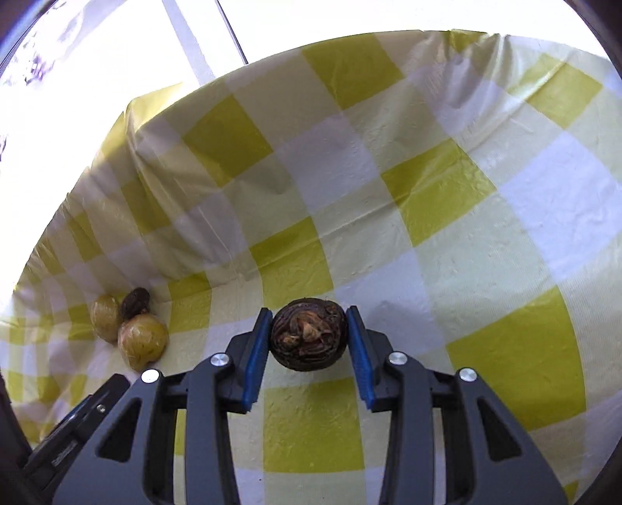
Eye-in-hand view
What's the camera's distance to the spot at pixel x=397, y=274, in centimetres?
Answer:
12.3
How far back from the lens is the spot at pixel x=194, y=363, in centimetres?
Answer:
16.3
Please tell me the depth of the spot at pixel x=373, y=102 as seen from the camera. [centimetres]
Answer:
13.9
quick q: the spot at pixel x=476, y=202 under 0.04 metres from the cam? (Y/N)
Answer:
N
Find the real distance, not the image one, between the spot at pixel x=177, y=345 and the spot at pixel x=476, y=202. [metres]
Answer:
0.244
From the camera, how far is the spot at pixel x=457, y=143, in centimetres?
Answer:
11.3
